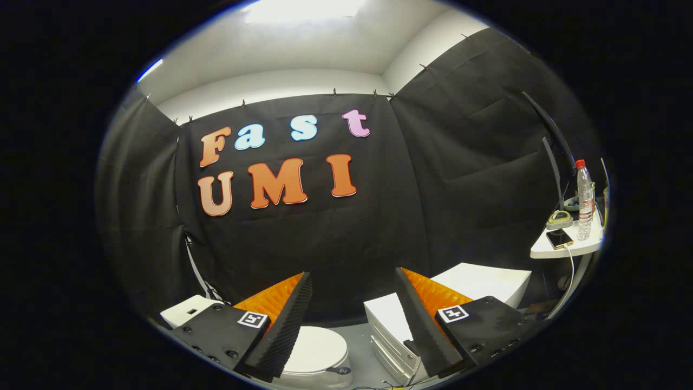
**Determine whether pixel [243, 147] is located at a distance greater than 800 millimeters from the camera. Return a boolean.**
true

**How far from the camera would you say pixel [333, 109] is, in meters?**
About 1.312 meters.

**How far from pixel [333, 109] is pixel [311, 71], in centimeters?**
Estimated: 116.8 centimeters.

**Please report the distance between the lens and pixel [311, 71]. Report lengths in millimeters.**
Looks like 1660 millimeters.

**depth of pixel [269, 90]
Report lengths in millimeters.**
Roughly 1459 millimeters from the viewpoint.

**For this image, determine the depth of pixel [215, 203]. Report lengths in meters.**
Maybe 1.040 meters.

